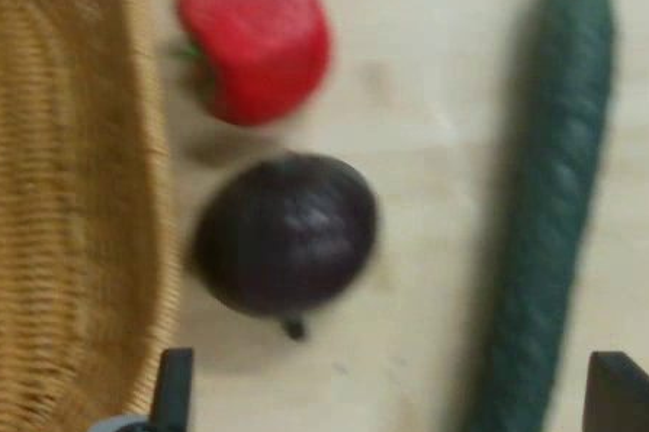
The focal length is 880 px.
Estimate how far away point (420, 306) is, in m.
0.408
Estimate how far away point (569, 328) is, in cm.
40.1
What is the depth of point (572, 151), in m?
0.383
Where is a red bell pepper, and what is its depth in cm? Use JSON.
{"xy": [253, 13], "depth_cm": 38.3}
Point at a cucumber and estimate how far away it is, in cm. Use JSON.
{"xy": [575, 36], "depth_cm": 40.2}
